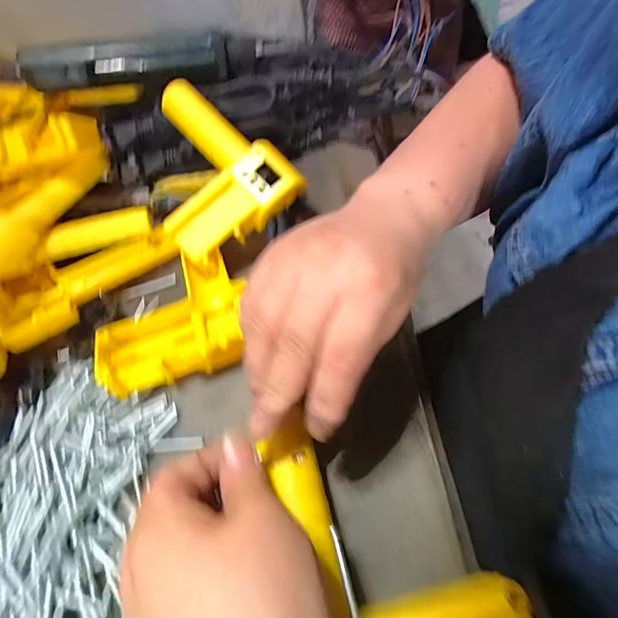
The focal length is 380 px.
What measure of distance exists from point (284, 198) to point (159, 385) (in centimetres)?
17.2

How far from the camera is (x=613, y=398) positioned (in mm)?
144

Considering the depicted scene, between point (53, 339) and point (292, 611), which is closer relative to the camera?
point (292, 611)

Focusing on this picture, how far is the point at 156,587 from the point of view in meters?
0.122

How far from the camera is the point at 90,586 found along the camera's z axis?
0.690ft

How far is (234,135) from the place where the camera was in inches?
13.03

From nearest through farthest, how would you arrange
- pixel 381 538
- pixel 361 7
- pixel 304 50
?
pixel 381 538 → pixel 304 50 → pixel 361 7

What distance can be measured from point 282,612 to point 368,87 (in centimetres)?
43.3

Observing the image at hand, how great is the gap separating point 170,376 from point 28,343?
0.121m

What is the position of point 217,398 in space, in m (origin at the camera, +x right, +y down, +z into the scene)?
(-0.066, 0.064, 0.272)

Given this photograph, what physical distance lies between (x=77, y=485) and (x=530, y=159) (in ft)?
1.111

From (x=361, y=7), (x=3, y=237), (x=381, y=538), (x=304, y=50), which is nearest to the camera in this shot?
(x=381, y=538)

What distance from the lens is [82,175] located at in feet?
1.119

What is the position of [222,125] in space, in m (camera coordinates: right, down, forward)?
(-0.076, -0.161, 0.334)

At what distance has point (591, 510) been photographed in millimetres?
149

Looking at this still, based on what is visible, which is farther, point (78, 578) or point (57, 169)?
point (57, 169)

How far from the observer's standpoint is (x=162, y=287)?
13.30 inches

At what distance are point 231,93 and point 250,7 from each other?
0.441 ft

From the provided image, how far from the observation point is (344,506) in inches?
8.67

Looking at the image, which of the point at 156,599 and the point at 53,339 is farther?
the point at 53,339

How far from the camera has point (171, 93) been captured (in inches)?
13.19

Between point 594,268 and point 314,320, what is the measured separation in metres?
0.120

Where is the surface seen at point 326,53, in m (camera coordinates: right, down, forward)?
(0.019, -0.281, 0.418)
